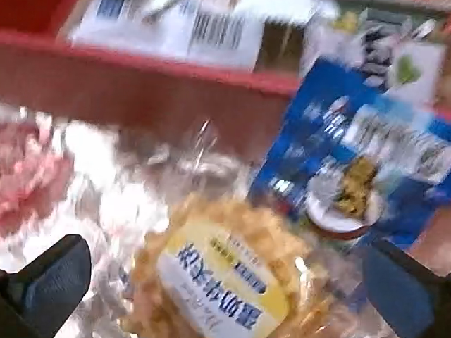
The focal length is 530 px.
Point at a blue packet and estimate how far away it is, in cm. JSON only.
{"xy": [358, 163], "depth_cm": 17.4}
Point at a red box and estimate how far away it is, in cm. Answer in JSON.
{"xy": [80, 80], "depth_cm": 21.8}
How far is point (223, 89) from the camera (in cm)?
18.8
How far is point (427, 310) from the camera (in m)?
0.092
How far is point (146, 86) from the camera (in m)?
0.204
